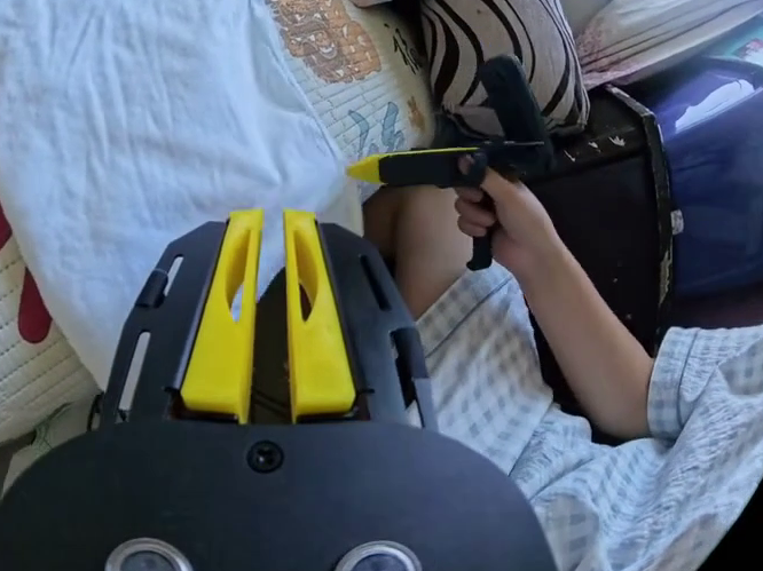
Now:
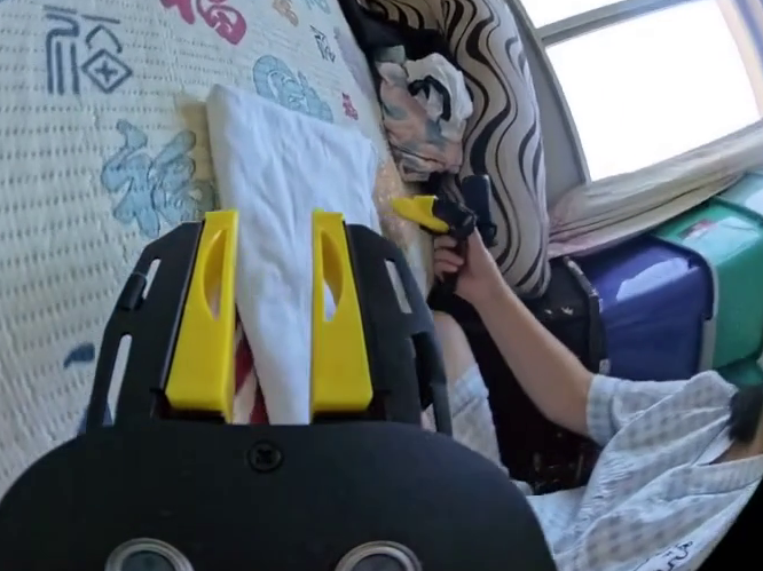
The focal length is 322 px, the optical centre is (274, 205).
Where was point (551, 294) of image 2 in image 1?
[595, 125]
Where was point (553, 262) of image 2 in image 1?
[593, 92]
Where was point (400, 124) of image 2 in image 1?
out of view
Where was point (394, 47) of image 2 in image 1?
out of view
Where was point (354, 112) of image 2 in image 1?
out of view
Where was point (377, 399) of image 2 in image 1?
on the gripper
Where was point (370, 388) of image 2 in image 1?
on the gripper
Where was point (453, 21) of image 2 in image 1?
out of view
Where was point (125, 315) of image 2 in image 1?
on the gripper
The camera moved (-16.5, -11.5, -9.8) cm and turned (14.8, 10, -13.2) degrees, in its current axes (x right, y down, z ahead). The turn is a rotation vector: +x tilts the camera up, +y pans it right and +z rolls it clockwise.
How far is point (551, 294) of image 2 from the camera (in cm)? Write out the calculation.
In image 1: (595, 125)
Lens distortion: too large to triangulate
Depth ≈ 59.6 cm
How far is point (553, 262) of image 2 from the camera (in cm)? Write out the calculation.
In image 1: (593, 92)
Lens distortion: too large to triangulate
Depth ≈ 72.4 cm
